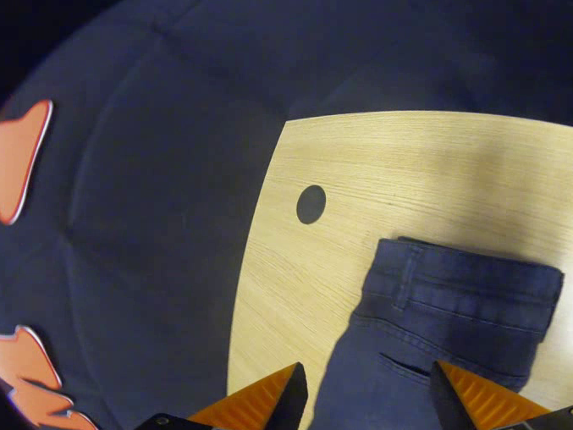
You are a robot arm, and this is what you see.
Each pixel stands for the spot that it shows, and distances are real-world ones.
Say how far point [157, 278] is from point [312, 355]. Round it. Write numbers in words.
Ten inches.
Can you measure point [528, 131] to point [421, 143]? Round it. Write numbers in words.
Four inches.
Which one is more distant from the lens: point [157, 278] or point [206, 309]?
Point [206, 309].
Which of point [421, 143] or point [528, 131] is the shorter distance from the camera?
Point [528, 131].
What is the direct line distance between point [246, 351] and point [357, 419]? Round it. Write numbers in words.
Eleven inches.
Give me the difference in range between point [246, 351] and point [357, 419], the first being farther. Round it. Write numbers in words.
Nine inches.
How far from the camera would you say point [312, 355] is? Round it. Write numbers in words.
Twelve inches.
